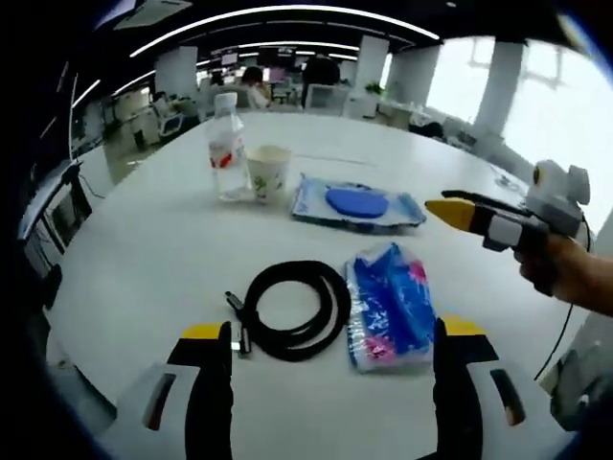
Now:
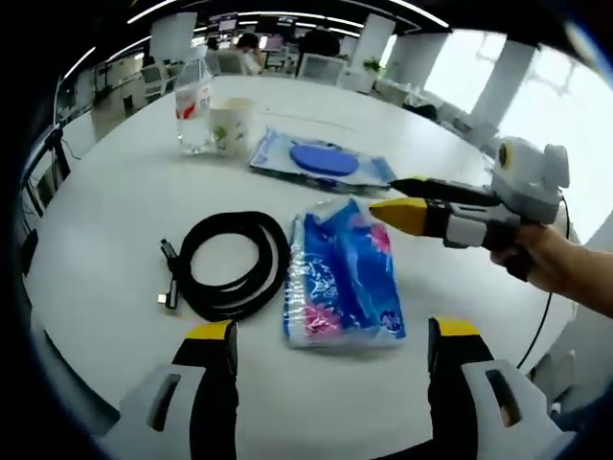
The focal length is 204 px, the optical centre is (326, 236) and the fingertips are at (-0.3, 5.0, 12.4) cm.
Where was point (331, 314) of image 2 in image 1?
[388, 342]
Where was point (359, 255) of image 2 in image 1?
[403, 290]
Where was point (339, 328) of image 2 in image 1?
[395, 352]
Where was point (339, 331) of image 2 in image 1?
[396, 355]
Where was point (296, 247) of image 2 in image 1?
[352, 289]
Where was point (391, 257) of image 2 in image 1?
[427, 287]
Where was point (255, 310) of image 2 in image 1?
[324, 347]
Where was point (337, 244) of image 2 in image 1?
[386, 283]
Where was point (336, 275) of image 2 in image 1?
[388, 309]
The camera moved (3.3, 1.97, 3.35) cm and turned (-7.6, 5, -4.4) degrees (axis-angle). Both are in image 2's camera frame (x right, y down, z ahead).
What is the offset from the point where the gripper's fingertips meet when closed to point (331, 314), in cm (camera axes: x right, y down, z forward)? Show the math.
Same point in image 1: (388, 342)
Lens distortion: too large to triangulate
Depth ≈ 15.3 cm
Right of the camera ≈ 0.4 cm
Down from the camera ≈ 6.2 cm
Offset = (right, down, depth) − fingertips = (0.4, 6.2, 15.3) − (-0.3, 5.0, 12.4) = (0.7, 1.2, 2.9) cm
If I closed now, would that point be between the fingertips? no
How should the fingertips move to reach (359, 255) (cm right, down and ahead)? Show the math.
Same point in image 1: (403, 290)
Lens distortion: too large to triangulate
Depth ≈ 19.0 cm
Right of the camera = (x − centre x) × depth ÷ focal length = (359 − 326) × 19.0 ÷ 204 = 3.1 cm
Down from the camera = (y − centre y) × depth ÷ focal length = (255 − 236) × 19.0 ÷ 204 = 1.8 cm
Offset = (right, down, depth) − fingertips = (3.1, 1.8, 19.0) − (-0.3, 5.0, 12.4) = (3.4, -3.2, 6.6) cm
If I closed now, would that point be between the fingertips? no
